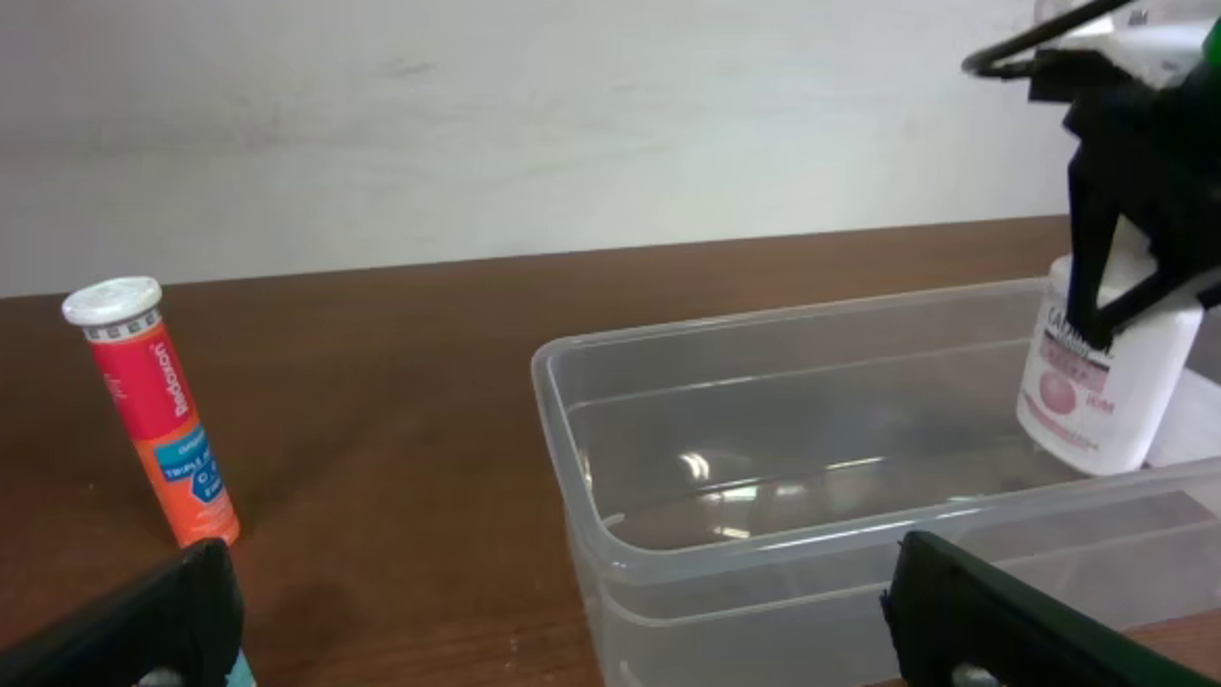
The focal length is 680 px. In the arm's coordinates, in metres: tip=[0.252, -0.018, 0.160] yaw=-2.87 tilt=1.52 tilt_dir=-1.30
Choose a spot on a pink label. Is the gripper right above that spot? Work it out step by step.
Pink label: at (1093, 382)
Going straight down, the gripper lands: below the picture
Offset right in the picture ≈ 0.236 m
Offset up in the picture ≈ 0.191 m
Picture right, in the arm's axes = (cos(yaw), sin(yaw)) = (cos(-2.87), sin(-2.87)) = (-0.963, -0.268)
Picture up, in the arm's axes = (-sin(yaw), cos(yaw)) = (0.268, -0.963)
Move = offset right · picture right + offset up · picture up = 0.236 · (-0.963, -0.268) + 0.191 · (0.268, -0.963) = (-0.176, -0.247) m
Goal = tip + move = (0.252, -0.018) + (-0.176, -0.247) = (0.076, -0.265) m
Distance to move = √((-0.176)² + (-0.247)²) = 0.303 m
Lined up (within 0.02 m)? 0.303 ≥ 0.02, so no
